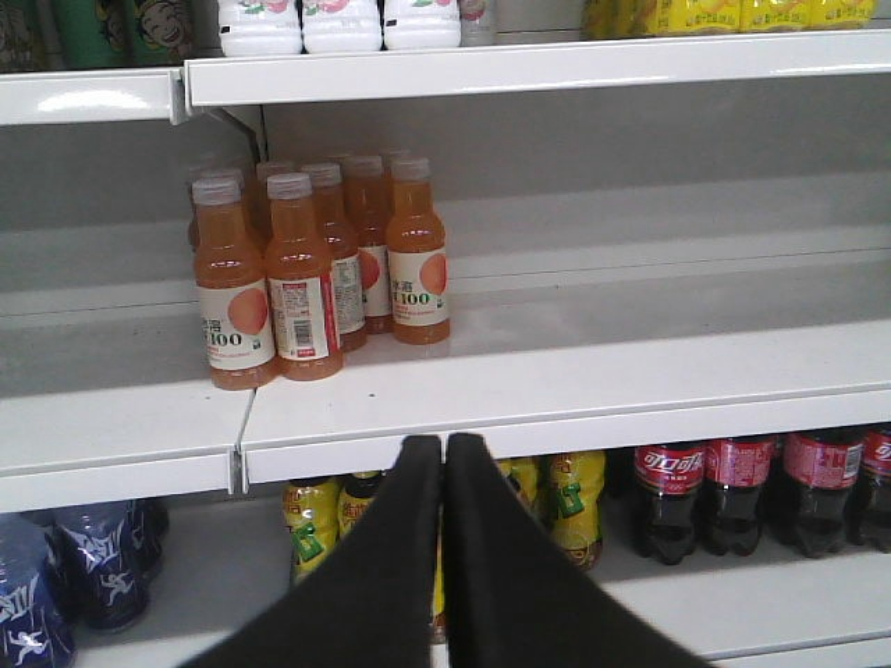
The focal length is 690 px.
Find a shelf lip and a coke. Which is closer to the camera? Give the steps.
Shelf lip: at (220, 82), depth: about 46.5 cm
Coke: at (666, 469), depth: about 79.5 cm
Depths: 46.5 < 79.5
Closer: shelf lip
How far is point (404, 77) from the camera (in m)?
0.478
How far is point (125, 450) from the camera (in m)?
0.577
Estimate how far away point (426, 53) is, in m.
0.473
